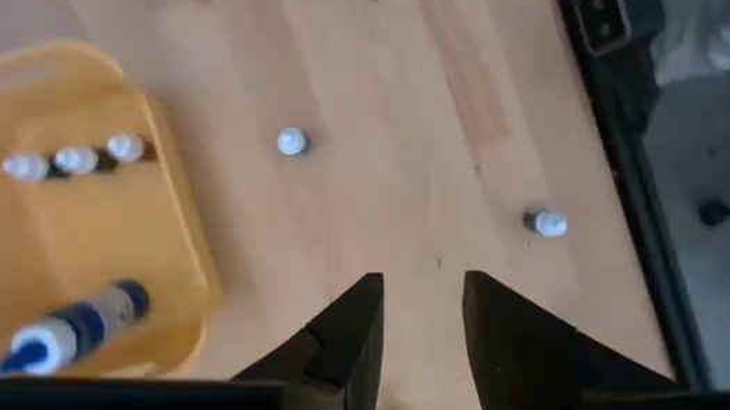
Measured from the camera, point (228, 52) is 33.1 cm away.
Between point (716, 305) and point (116, 353), the one more in the foreground is point (116, 353).
Point (573, 163) sits 34.5 cm from the camera.
In this image, the depth of point (381, 253) is roughly 34.2 cm.
The z-distance from the camera to point (187, 225) is 31.1 cm.
The camera's distance to point (419, 20) comes out to 33.6 cm.
